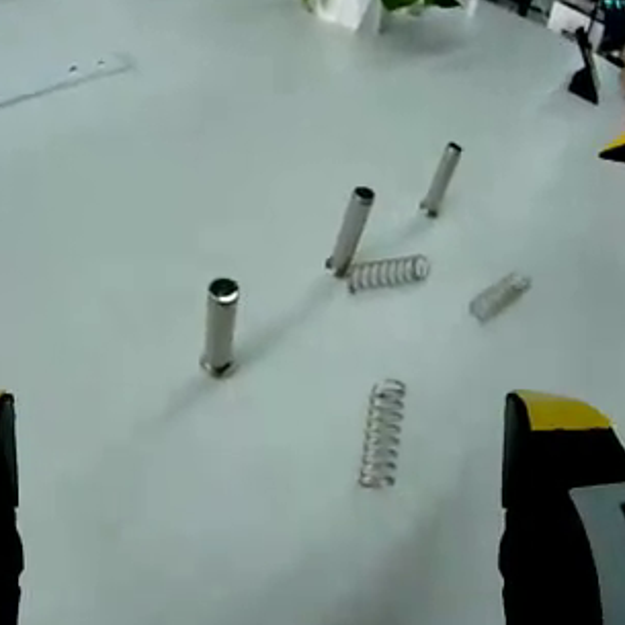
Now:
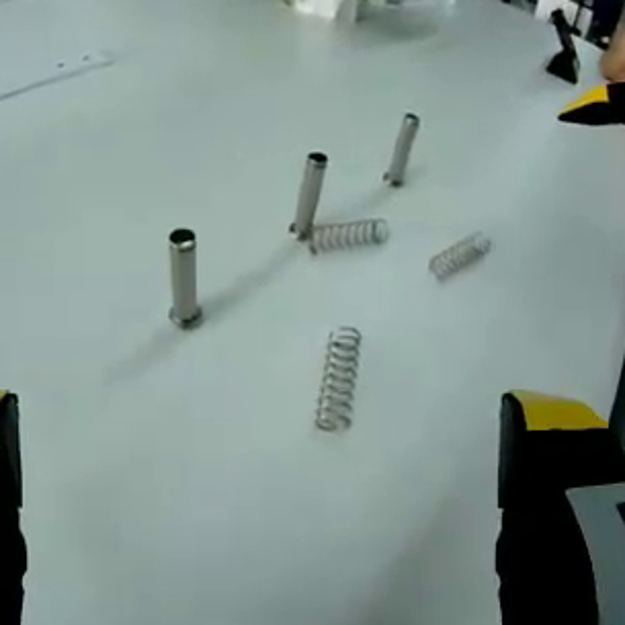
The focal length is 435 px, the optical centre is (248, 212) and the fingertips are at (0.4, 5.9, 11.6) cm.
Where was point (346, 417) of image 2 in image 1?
[390, 476]
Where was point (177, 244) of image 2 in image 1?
[217, 296]
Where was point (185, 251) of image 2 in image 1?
[226, 304]
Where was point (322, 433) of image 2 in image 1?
[365, 491]
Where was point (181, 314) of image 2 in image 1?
[213, 361]
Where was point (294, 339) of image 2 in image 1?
[334, 387]
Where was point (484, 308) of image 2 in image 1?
[521, 350]
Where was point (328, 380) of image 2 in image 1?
[373, 436]
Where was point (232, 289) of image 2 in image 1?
[266, 331]
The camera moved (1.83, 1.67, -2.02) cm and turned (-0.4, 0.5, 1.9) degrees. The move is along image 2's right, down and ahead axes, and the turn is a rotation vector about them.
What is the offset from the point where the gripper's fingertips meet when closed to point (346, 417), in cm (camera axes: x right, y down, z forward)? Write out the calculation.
In image 1: (390, 476)
Lens distortion: too large to triangulate
Depth by eye ≈ 18.1 cm
Right of the camera ≈ 4.5 cm
Down from the camera ≈ 9.4 cm
From the fingertips = (right, down, depth) − fingertips = (4.5, 9.4, 18.1) − (0.4, 5.9, 11.6) = (4.1, 3.5, 6.5) cm
Would closing now pinch that exact spot? no
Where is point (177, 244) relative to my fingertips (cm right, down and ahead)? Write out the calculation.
In image 1: (217, 296)
Lens distortion: small
With the camera's turn undone = (217, 296) rotated by (0.4, -0.5, -1.9) degrees = (216, 294)
Disparity in y = 294 − 244 = 50 px
Pixels from centre = 294 − 212 = 82 px
Depth = (focal length × move down − pixels from centre × move ahead) / disparity = (435 × 1.67 − 82 × (-2.02)) / 50 = (726.45 − (-165.64)) / 50 = 892.09 / 50 = 17.8 cm
Right of the camera = (x − centre x) × depth / focal length = (177 − 248) × 17.8 / 435 = -2.9 cm
Down from the camera = (y − centre y) × depth / focal length = (244 − 212) × 17.8 / 435 = 1.3 cm
From the fingertips = (right, down, depth) − fingertips = (-2.9, 1.3, 17.8) − (0.4, 5.9, 11.6) = (-3.3, -4.6, 6.2) cm
Would closing now pinch that exact spot? no
